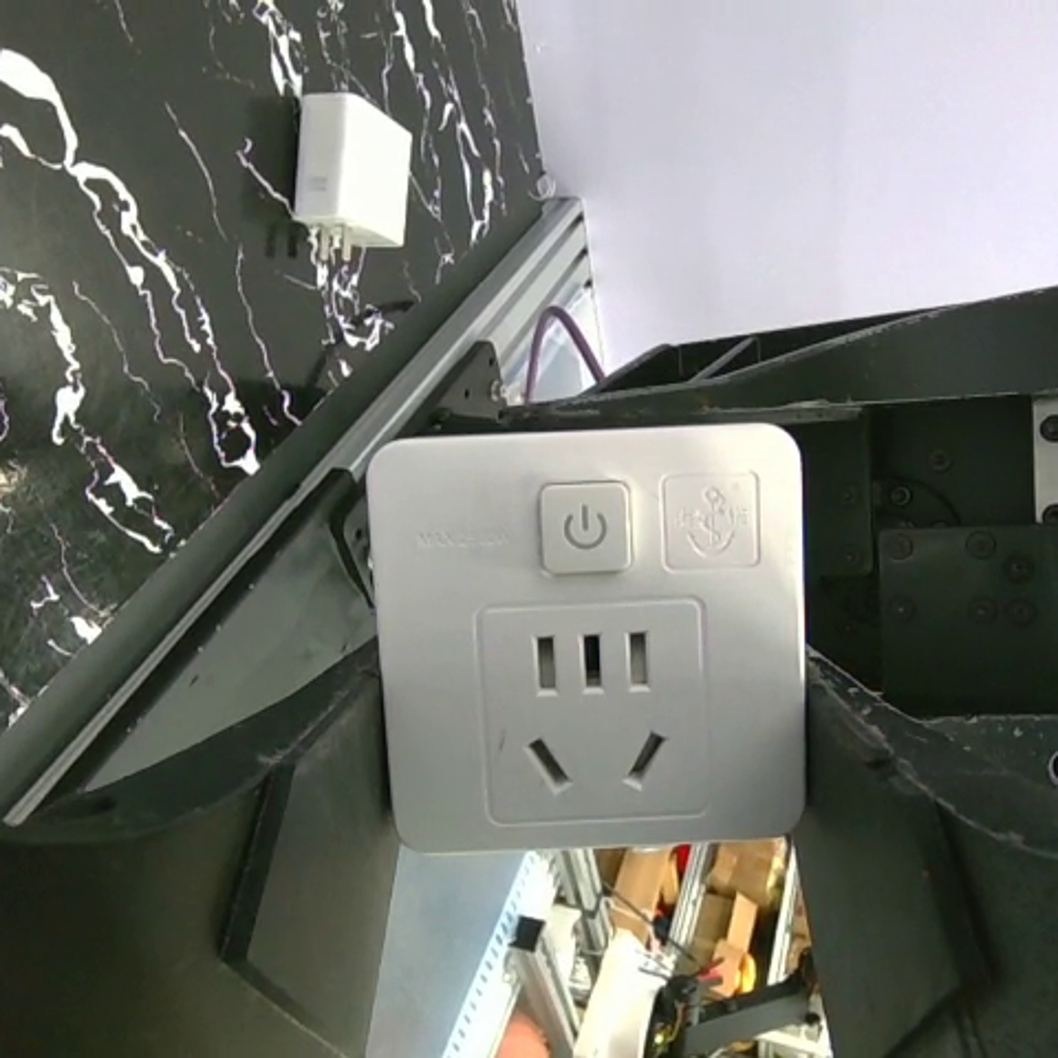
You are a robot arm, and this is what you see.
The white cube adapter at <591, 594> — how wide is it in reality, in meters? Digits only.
0.057

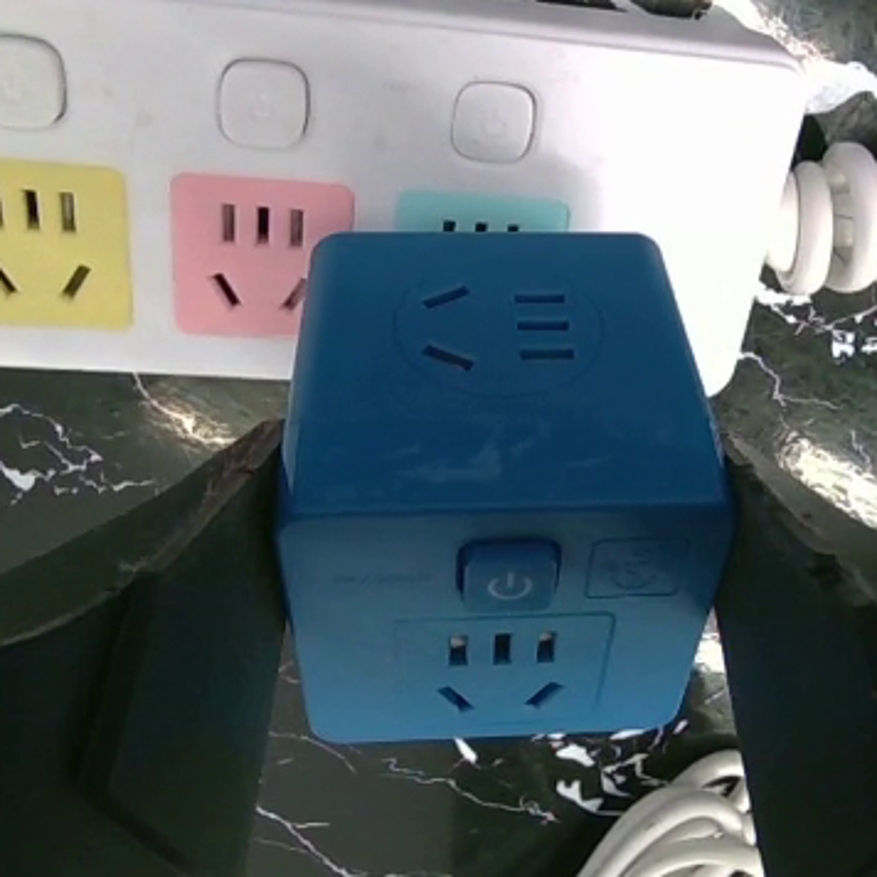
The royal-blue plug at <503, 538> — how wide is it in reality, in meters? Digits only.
0.055

